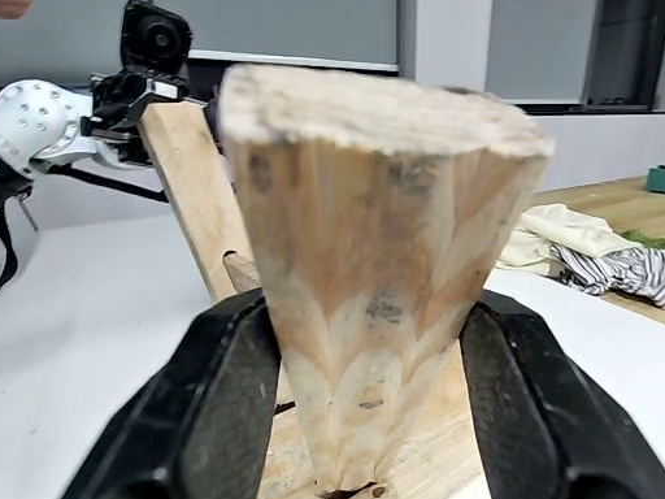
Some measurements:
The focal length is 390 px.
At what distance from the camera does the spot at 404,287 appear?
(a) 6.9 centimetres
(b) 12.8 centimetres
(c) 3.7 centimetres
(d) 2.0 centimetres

a

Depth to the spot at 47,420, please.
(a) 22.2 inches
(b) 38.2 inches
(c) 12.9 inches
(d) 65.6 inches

c

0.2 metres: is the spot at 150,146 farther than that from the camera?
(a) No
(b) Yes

b

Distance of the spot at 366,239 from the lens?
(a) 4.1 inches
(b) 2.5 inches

b

